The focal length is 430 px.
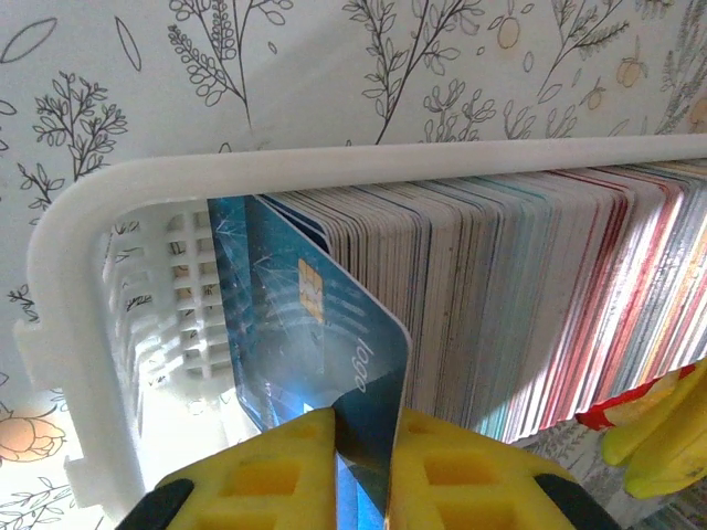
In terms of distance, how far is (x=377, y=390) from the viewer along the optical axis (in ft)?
0.23

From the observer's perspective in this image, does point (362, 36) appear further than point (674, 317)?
No

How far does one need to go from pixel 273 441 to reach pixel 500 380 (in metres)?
0.07

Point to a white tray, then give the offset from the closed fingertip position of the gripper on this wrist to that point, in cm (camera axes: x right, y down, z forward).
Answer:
(66, 254), offset (-4.8, -3.7, -2.4)

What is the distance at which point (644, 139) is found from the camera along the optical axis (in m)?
0.13

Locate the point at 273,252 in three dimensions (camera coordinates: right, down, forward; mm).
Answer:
(-17, -3, 89)

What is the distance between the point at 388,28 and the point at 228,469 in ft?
0.38

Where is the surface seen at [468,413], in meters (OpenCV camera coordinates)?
(0.031, 0.041, 0.119)

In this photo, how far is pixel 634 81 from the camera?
17.3 cm

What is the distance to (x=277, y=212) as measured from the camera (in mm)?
83

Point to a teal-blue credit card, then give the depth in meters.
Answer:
[299, 320], 0.088 meters

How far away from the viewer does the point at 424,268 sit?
88mm

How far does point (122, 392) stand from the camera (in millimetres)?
85

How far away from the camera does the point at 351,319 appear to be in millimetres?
71

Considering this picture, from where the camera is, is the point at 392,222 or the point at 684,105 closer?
the point at 392,222

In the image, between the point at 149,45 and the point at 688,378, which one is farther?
the point at 688,378

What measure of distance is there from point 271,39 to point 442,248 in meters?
0.07

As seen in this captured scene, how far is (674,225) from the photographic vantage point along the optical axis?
4.96 inches

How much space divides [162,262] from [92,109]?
0.135 feet
